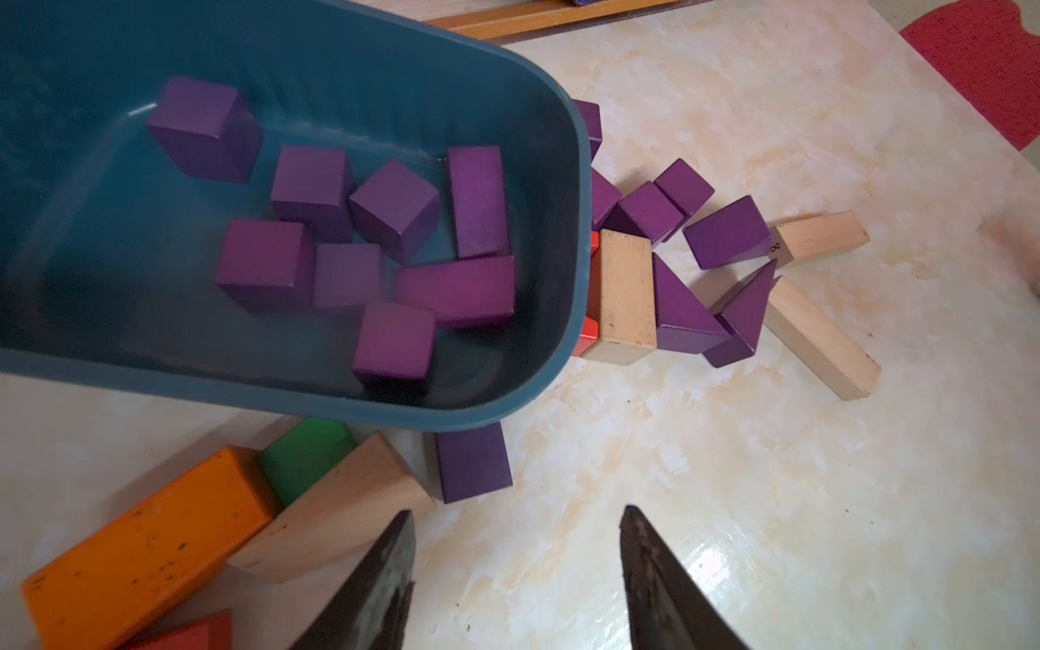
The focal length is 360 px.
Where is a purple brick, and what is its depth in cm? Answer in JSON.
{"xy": [395, 204], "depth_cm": 17.1}
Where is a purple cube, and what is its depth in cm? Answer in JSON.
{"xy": [203, 127], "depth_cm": 16.6}
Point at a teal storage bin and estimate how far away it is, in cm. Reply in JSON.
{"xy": [117, 314], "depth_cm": 15.8}
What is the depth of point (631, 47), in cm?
29.9
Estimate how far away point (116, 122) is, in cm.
18.5
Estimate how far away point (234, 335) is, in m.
0.16
